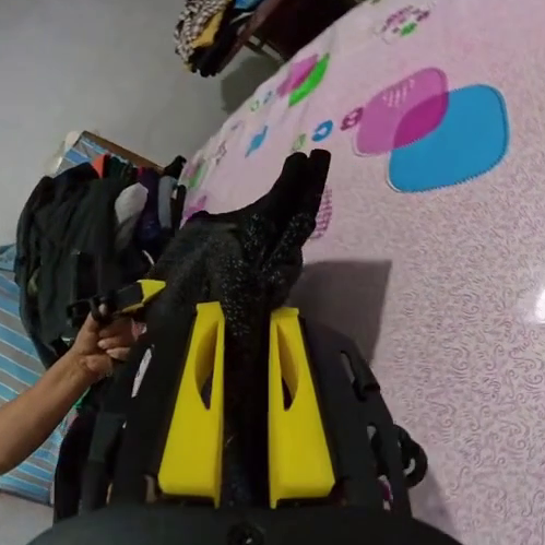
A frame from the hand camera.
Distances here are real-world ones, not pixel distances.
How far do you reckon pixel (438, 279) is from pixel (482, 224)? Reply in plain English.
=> Straight-line distance, pixel (438, 279) to pixel (482, 224): 6.3 centimeters.
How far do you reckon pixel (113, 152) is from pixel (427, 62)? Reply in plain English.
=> Straight-line distance, pixel (113, 152) to pixel (427, 62): 187.6 centimeters.
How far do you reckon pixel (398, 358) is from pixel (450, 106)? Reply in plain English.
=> Straight-line distance, pixel (398, 358) to pixel (450, 106): 29.6 centimeters.
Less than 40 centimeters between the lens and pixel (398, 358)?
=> Yep.
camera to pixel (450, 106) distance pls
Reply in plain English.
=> The photo places pixel (450, 106) at a depth of 30.7 centimeters.
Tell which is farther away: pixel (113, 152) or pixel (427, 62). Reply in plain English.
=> Depth comparison of pixel (113, 152) and pixel (427, 62): the farther is pixel (113, 152).
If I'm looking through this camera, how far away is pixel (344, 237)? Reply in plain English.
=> The distance from the camera to pixel (344, 237) is 37.8 centimeters.
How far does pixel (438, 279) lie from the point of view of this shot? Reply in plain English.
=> The range from the camera to pixel (438, 279) is 25.4 centimeters.
